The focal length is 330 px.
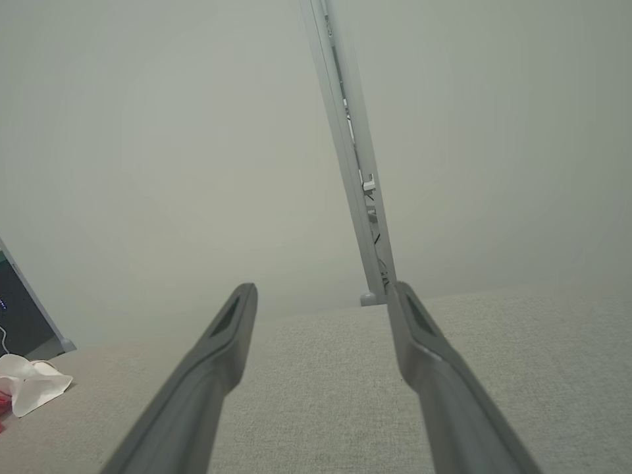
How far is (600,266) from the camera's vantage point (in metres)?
0.642

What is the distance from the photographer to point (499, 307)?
383 millimetres

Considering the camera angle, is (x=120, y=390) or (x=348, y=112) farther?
(x=348, y=112)

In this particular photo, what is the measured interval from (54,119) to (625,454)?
3.402 ft

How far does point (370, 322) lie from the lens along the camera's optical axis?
16.49 inches

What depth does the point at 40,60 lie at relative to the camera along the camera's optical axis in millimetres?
682

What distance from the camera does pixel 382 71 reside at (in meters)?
0.594

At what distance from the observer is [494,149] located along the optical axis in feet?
1.991

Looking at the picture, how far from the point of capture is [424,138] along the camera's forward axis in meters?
0.623

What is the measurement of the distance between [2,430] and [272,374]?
358mm

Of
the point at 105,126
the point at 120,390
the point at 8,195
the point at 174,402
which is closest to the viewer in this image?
the point at 174,402

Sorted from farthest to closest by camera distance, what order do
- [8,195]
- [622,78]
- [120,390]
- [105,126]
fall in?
[8,195] → [105,126] → [622,78] → [120,390]

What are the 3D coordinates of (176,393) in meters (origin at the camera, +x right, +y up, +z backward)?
(-0.030, -0.034, -0.071)

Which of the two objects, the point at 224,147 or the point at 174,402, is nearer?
the point at 174,402

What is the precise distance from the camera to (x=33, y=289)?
94.1cm

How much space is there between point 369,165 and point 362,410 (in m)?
0.486

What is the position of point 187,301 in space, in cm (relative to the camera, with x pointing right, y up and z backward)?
(-33.5, -17.1, -85.9)

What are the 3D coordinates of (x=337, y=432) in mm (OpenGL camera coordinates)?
(17, -159, -265)

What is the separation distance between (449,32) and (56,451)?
0.787 m

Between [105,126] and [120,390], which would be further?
[105,126]

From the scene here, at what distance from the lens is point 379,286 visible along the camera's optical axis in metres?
0.748

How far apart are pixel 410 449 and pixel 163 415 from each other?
0.230 metres

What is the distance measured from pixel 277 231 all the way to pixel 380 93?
13.90 inches
